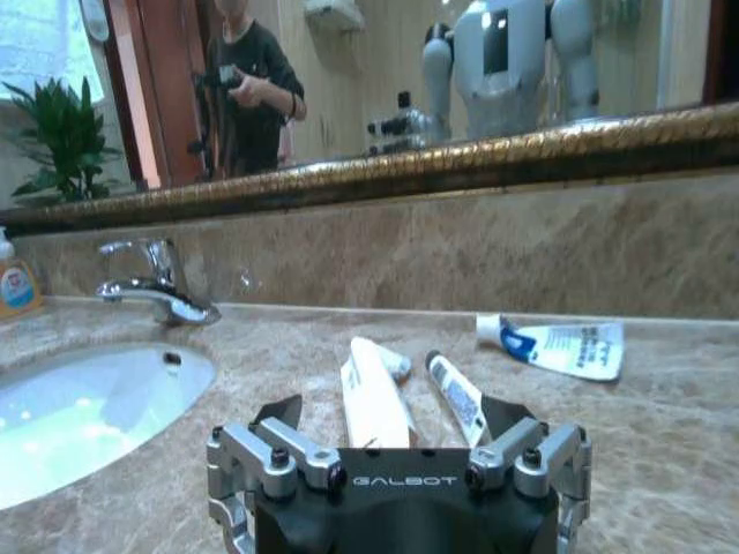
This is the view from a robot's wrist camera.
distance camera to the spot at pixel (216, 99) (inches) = 60.4
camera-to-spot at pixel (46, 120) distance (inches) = 43.1
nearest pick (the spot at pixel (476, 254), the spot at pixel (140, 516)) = spot at pixel (140, 516)
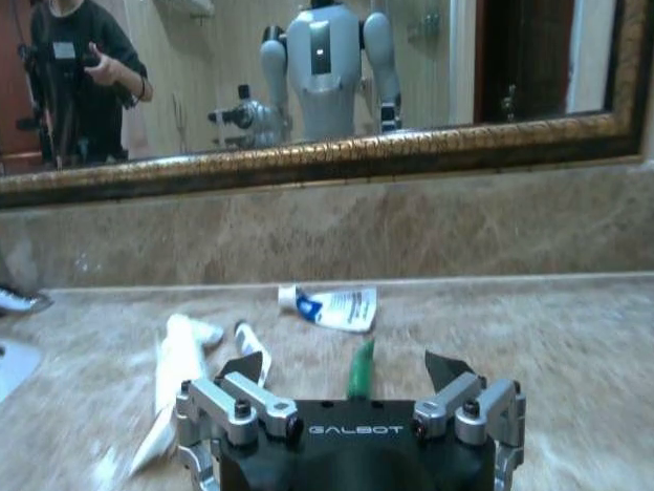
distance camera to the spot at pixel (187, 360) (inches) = 13.1
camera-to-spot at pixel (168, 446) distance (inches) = 10.5
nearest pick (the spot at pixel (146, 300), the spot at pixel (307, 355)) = spot at pixel (307, 355)
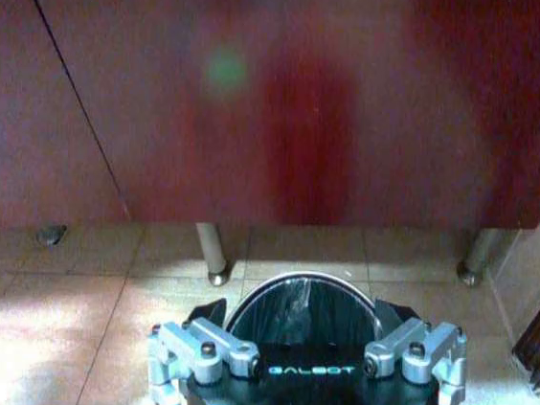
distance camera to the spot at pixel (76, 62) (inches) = 17.3
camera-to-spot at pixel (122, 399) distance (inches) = 21.6
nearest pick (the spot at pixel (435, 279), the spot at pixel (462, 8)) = spot at pixel (462, 8)
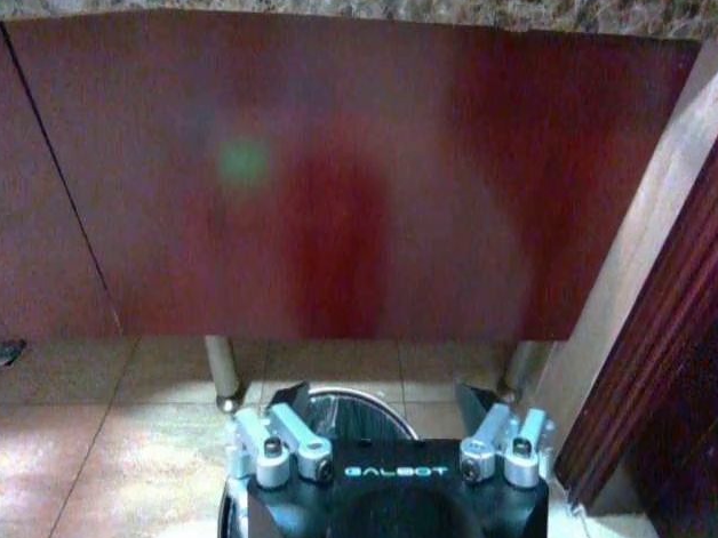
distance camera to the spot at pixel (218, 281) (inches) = 21.2
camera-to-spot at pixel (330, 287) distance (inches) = 21.8
